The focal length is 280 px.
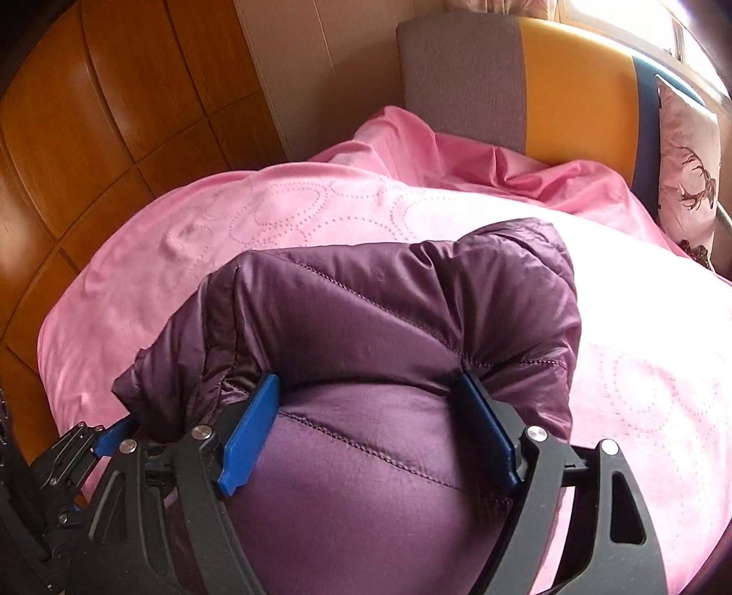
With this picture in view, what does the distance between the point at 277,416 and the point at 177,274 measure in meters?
0.30

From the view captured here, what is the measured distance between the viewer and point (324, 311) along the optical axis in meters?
0.11

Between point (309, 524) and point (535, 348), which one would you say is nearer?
point (309, 524)

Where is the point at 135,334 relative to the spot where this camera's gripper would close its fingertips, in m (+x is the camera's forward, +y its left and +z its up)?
(0.123, 0.274, 0.008)

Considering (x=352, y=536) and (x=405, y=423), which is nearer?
(x=352, y=536)

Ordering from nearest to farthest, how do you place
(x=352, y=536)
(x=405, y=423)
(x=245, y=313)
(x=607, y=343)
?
(x=352, y=536) < (x=405, y=423) < (x=245, y=313) < (x=607, y=343)

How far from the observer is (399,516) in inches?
2.74

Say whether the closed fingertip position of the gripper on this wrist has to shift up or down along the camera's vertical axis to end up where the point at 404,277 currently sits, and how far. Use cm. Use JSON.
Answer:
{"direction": "up", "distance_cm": 5.0}

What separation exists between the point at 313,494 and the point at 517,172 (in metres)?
0.77

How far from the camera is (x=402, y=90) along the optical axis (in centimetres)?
68.7

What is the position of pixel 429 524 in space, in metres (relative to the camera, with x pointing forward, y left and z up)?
(0.068, -0.020, -0.067)

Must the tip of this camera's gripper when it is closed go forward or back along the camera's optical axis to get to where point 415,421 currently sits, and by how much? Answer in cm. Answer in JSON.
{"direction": "back", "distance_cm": 3.4}

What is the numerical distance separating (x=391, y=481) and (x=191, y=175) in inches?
57.78

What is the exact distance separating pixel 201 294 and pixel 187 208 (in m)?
0.45

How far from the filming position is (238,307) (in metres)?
0.12

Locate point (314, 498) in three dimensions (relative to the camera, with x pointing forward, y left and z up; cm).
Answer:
(7.3, 1.6, -5.9)

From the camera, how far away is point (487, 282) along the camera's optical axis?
10.9cm

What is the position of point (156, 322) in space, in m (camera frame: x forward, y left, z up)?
(0.253, 0.235, -0.014)

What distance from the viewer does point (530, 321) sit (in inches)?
4.02

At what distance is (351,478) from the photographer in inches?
3.11

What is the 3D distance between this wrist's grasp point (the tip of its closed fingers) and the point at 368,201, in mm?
250

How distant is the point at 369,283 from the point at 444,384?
0.05m

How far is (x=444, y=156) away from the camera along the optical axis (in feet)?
2.25

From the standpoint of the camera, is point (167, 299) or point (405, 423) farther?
point (167, 299)

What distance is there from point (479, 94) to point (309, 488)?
0.91m

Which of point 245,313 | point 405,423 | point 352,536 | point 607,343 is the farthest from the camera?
point 607,343

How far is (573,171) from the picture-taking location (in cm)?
51.2
